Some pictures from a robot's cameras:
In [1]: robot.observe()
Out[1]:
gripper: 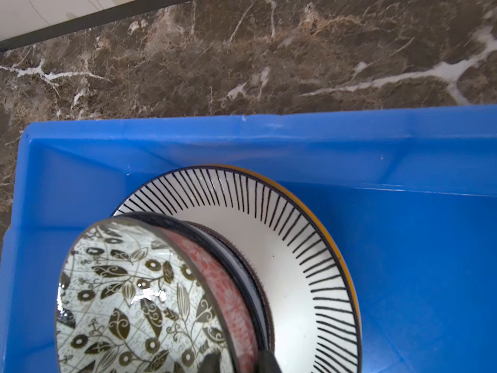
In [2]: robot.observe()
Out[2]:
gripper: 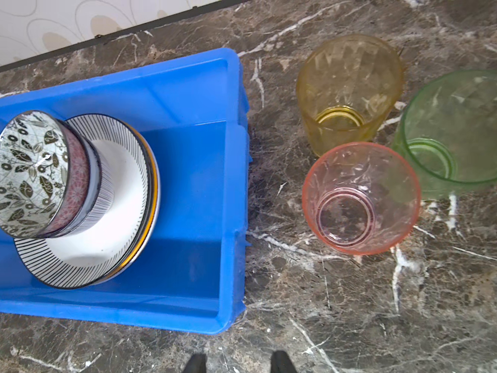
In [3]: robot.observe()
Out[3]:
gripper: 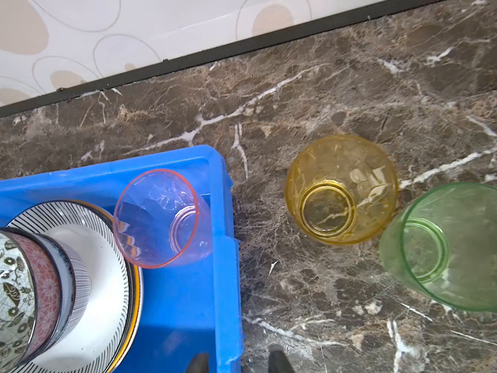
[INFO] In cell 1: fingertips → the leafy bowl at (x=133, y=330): 0.084 meters
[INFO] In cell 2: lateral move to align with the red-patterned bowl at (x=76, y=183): Left 0.149 meters
